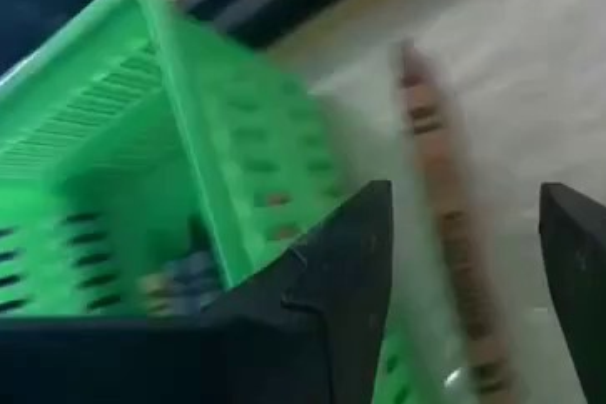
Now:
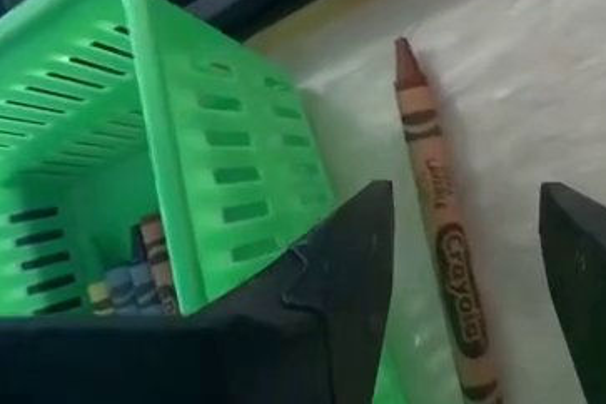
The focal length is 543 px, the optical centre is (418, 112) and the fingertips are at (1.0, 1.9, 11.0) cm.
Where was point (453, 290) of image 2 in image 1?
[458, 279]
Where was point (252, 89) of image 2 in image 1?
[270, 97]
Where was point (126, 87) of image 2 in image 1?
[157, 99]
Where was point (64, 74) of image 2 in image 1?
[101, 90]
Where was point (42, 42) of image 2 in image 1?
[77, 58]
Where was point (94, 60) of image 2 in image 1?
[127, 76]
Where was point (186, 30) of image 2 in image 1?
[208, 45]
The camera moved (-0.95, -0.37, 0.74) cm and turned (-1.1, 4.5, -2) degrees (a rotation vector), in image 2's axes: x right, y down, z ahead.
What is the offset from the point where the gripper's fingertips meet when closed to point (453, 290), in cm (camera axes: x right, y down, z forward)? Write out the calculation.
In image 1: (458, 279)
Lens distortion: small
With the camera's turn undone = (458, 279) rotated by (1.1, -4.5, 2) degrees = (410, 268)
Shift in x = 410 − 453 = -43 px
Pixels from centre = 410 − 418 = -8 px
Depth = (focal length × move right − pixels from centre × move ahead) ÷ shift = (543 × (-0.95) − (-8) × 0.74) ÷ (-43) = (-515.85 − (-5.92)) ÷ (-43) = -509.93 ÷ (-43) = 11.9 cm
Right of the camera = (x − centre x) × depth ÷ focal length = (453 − 418) × 11.9 ÷ 543 = 0.8 cm
Down from the camera = (y − centre y) × depth ÷ focal length = (290 − 112) × 11.9 ÷ 543 = 3.9 cm
Offset = (right, down, depth) − fingertips = (0.8, 3.9, 11.9) − (1.0, 1.9, 11.0) = (-0.2, 2.0, 0.9) cm
Between the fingers? no
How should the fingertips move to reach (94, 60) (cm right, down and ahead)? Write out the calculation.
In image 1: (127, 76)
Lens distortion: small
With the camera's turn undone = (127, 76) rotated by (1.1, -4.5, 2) degrees = (71, 52)
Shift in x = 71 − 94 = -23 px
Pixels from centre = 71 − 418 = -347 px
Depth = (focal length × move right − pixels from centre × move ahead) ÷ shift = (543 × (-0.95) − (-347) × 0.74) ÷ (-23) = (-515.85 − (-256.78)) ÷ (-23) = -259.07 ÷ (-23) = 11.3 cm
Right of the camera = (x − centre x) × depth ÷ focal length = (94 − 418) × 11.3 ÷ 543 = -6.7 cm
Down from the camera = (y − centre y) × depth ÷ focal length = (60 − 112) × 11.3 ÷ 543 = -1.1 cm
Offset = (right, down, depth) − fingertips = (-6.7, -1.1, 11.3) − (1.0, 1.9, 11.0) = (-7.7, -3.0, 0.3) cm
Between the fingers? no
